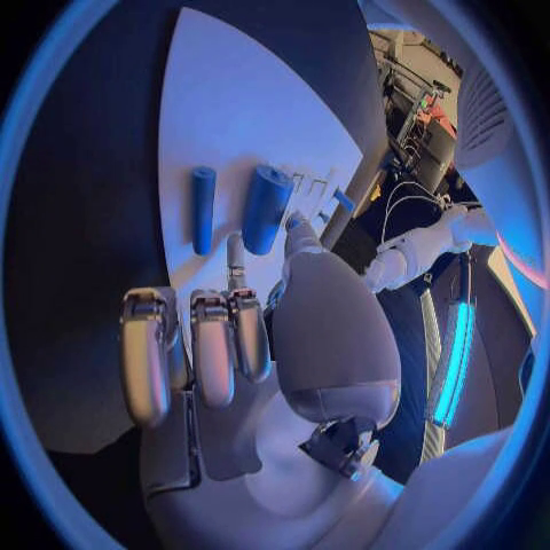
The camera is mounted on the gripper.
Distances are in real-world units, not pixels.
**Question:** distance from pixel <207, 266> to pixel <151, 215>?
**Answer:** About 71mm

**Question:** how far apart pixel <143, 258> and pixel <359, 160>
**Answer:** About 401mm

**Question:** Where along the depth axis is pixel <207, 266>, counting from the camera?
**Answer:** About 143mm

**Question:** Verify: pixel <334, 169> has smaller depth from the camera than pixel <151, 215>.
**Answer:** No

